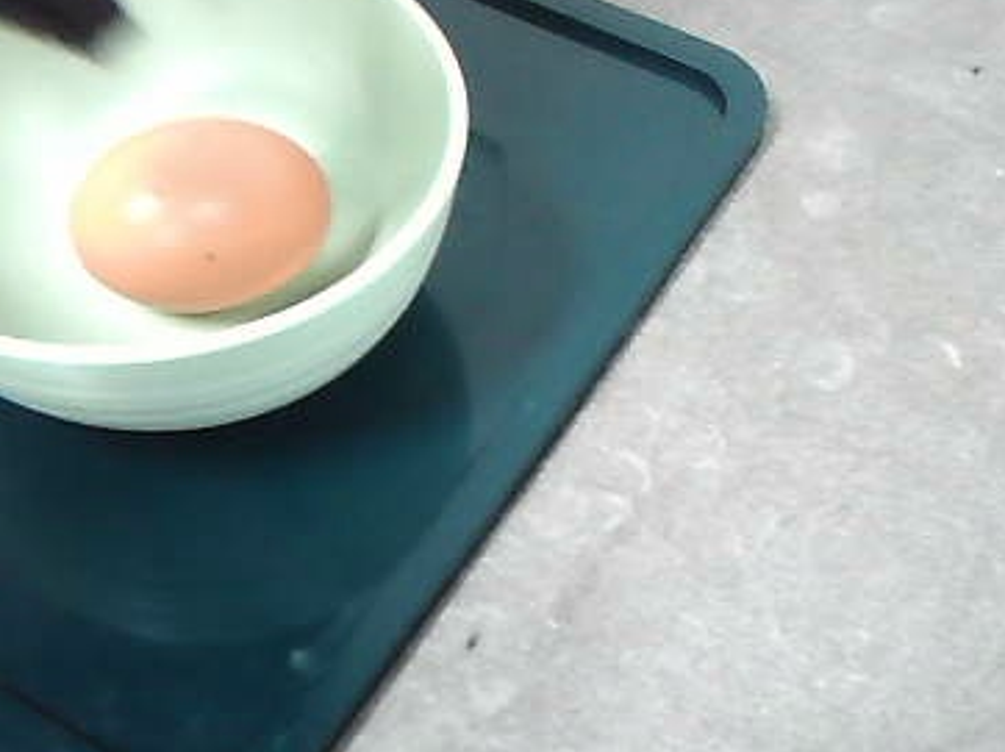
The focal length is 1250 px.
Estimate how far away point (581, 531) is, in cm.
28.8
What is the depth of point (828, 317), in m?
0.324
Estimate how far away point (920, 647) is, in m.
0.276
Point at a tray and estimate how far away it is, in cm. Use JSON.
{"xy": [156, 620], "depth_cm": 26.8}
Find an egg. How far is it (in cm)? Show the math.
Pixel: (201, 215)
Edge pixels: (70, 215), (328, 215)
Size in pixels = 328 − 70 = 258 px
Actual size ≈ 5.8 cm
Depth = focal length × actual size ÷ size in pixels = 1250 × 5.8 ÷ 258 = 28.1 cm
